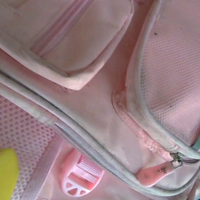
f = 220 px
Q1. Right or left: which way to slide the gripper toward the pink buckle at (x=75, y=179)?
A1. Looks like left.

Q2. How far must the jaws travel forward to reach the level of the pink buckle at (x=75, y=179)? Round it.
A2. 5 cm ahead.

